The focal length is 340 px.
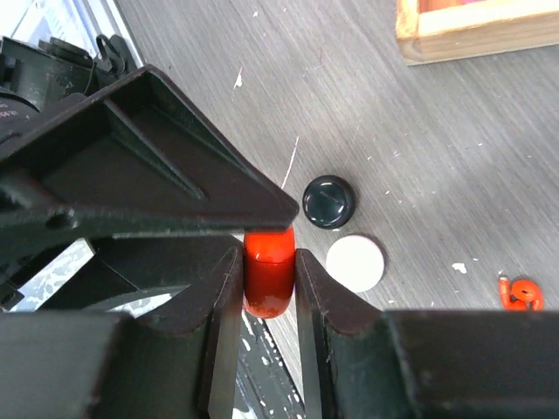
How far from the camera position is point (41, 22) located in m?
0.537

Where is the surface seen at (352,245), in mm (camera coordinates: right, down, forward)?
(67, 28, 298)

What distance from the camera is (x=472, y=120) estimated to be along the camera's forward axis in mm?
264

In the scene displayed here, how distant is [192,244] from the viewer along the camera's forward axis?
18.7cm

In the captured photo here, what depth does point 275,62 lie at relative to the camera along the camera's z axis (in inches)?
13.57

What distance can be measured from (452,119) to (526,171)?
0.065 m

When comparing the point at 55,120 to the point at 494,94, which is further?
the point at 494,94

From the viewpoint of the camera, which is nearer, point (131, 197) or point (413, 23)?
point (131, 197)

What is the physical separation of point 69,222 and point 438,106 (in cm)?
27.5

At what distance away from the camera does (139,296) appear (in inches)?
6.78

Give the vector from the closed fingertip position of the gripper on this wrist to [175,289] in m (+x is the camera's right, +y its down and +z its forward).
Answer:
(-0.049, 0.021, 0.025)

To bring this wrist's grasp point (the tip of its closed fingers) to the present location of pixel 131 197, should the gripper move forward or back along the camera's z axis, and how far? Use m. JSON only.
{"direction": "back", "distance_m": 0.033}

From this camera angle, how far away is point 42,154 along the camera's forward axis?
10.6cm

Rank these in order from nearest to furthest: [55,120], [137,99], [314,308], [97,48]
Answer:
1. [314,308]
2. [55,120]
3. [137,99]
4. [97,48]

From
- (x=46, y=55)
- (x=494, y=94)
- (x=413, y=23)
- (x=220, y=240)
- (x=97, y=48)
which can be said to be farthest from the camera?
(x=97, y=48)

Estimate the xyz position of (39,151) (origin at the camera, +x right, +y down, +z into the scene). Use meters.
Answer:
(-0.072, -0.019, 0.104)

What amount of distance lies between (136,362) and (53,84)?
1.185 ft

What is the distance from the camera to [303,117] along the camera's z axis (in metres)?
0.332

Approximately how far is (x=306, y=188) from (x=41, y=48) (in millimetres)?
277

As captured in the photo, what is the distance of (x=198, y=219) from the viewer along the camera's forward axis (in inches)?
4.65

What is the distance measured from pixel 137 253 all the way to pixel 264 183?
88 mm

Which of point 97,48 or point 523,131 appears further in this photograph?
point 97,48

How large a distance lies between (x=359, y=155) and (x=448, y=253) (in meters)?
0.110

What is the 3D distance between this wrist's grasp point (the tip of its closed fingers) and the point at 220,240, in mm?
51

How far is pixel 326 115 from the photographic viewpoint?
321mm

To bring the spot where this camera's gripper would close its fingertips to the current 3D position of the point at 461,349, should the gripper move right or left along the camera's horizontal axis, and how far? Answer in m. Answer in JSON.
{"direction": "right", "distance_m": 0.019}

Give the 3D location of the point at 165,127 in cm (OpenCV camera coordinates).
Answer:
(-4.3, -3.4, 13.4)
